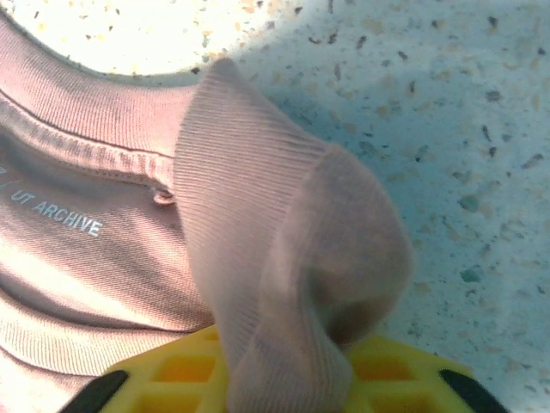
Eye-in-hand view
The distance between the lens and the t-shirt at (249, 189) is 2.6 inches.
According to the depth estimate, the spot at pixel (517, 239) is 2.8 inches from the camera.
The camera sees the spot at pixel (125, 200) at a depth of 3.7 inches.
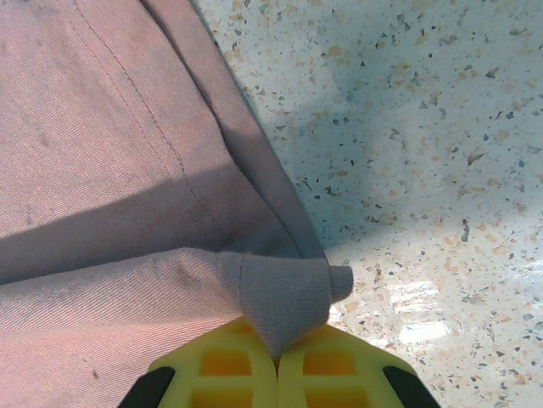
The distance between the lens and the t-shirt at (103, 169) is 4.9 inches.
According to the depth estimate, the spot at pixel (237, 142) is 4.6 inches from the camera.
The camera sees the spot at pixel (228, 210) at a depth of 4.7 inches.
